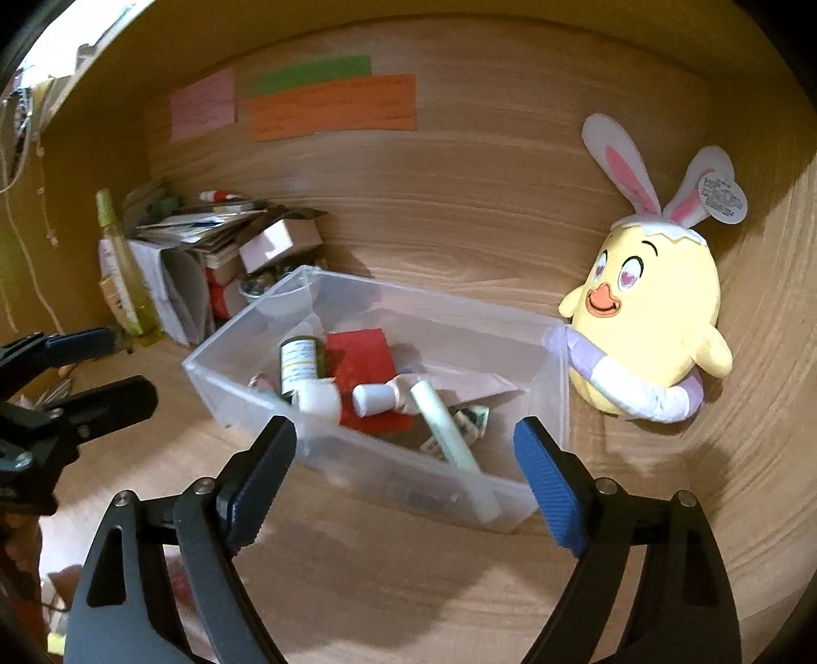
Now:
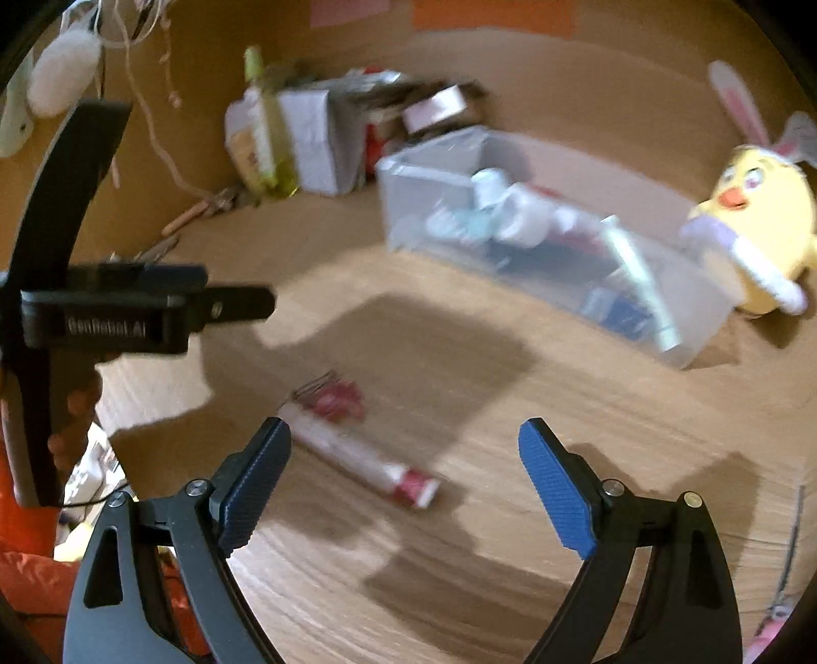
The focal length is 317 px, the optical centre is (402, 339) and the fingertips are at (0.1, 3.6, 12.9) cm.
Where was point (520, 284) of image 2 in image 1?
[324, 470]
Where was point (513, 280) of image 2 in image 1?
[318, 465]
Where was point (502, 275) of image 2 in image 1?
[308, 460]
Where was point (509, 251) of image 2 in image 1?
[307, 442]
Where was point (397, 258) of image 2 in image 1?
[229, 434]
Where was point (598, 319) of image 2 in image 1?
[404, 501]
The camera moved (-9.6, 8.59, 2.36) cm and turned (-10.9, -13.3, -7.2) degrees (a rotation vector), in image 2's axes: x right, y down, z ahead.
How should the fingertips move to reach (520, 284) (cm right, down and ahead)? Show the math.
Same point in image 1: (324, 470)
Lens distortion: too large to triangulate
Depth by eye ≈ 20.9 cm
Right of the camera ≈ 8.2 cm
Down from the camera ≈ -3.8 cm
Offset = (right, down, depth) − fingertips = (8.2, -3.8, 20.9) − (0.1, 3.6, 12.9) = (8.1, -7.4, 8.0) cm
Between the fingers? no
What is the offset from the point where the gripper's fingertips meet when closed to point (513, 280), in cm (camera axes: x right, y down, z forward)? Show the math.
Same point in image 1: (318, 465)
Lens distortion: too large to triangulate
Depth by eye ≈ 21.0 cm
Right of the camera ≈ 7.8 cm
Down from the camera ≈ -4.1 cm
Offset = (right, down, depth) − fingertips = (7.8, -4.1, 21.0) − (0.1, 3.6, 12.9) = (7.7, -7.7, 8.1) cm
Between the fingers? no
